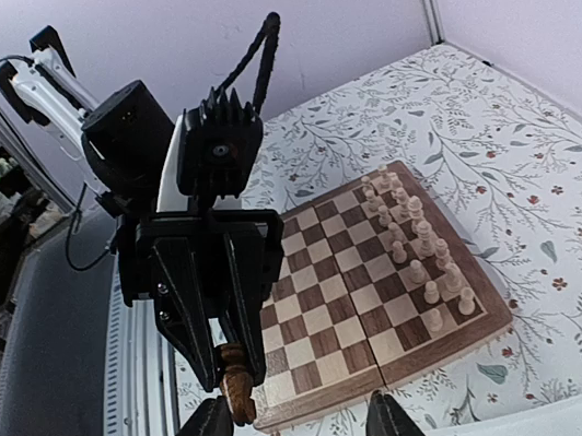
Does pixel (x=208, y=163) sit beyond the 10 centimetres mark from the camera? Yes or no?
yes
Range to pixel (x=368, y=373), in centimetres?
~34 centimetres
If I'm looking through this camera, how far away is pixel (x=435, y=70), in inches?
~27 inches
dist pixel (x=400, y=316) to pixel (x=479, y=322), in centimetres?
~8 centimetres
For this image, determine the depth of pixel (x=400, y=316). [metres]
~0.36 metres
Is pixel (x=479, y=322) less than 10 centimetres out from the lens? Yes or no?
no
